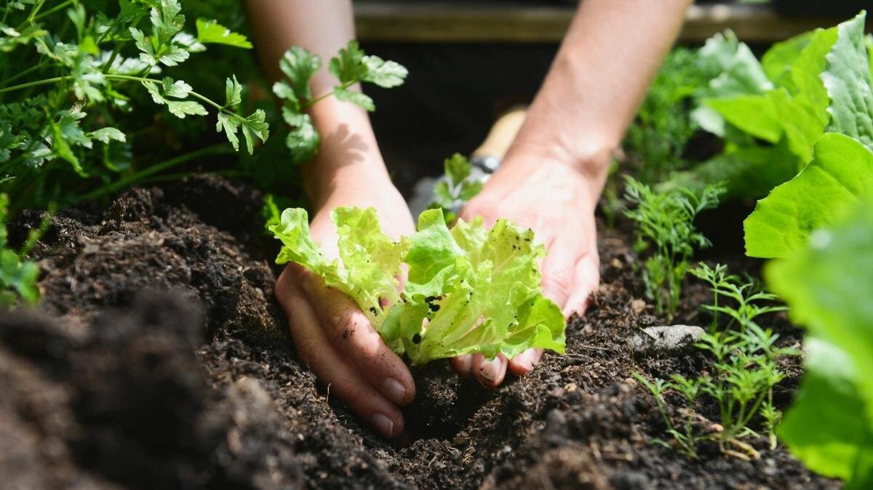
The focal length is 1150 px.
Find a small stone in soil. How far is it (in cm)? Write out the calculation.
Position in the image: (664, 338)
Endpoints: (628, 344), (703, 332)
Size in the image = √((703 − 628)² + (344 − 332)²) = 76 px
True size ≈ 4.2 cm
Depth = focal length × true size ÷ size in the image = 1150 × 4.2 ÷ 76 = 63.6 cm
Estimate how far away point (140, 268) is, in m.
0.565
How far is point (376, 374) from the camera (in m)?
0.595
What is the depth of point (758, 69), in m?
0.827
